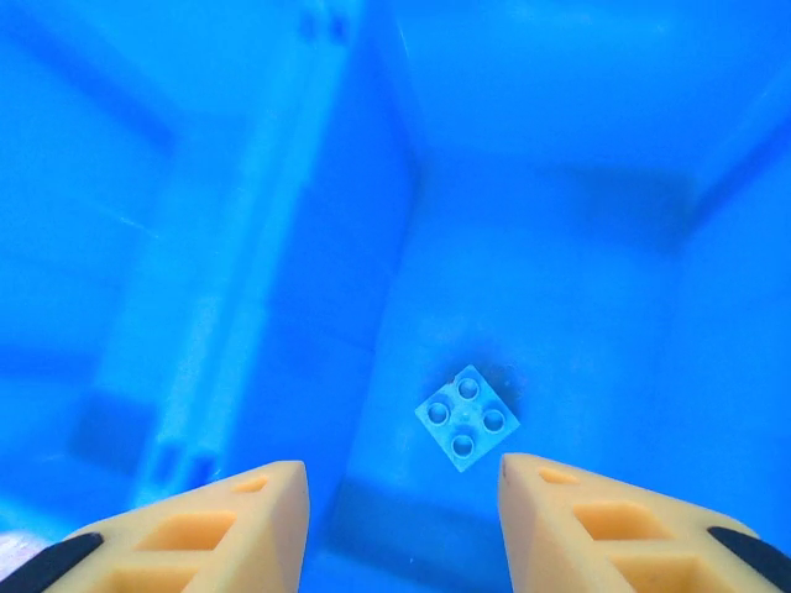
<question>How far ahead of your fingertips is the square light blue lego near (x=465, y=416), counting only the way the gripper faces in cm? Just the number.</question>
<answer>9.1</answer>
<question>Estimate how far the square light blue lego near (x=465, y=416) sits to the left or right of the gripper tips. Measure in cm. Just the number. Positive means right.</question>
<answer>+2.8</answer>
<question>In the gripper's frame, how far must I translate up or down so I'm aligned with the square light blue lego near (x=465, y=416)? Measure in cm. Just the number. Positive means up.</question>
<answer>-5.9</answer>
